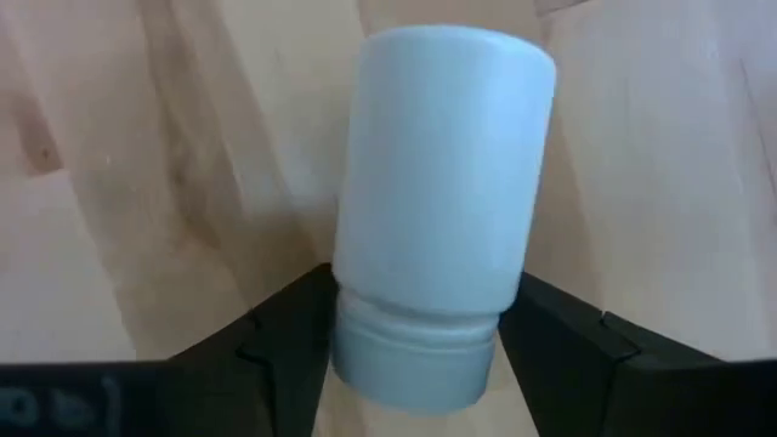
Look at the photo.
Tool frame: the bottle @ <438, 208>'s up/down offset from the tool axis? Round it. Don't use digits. up three centimetres
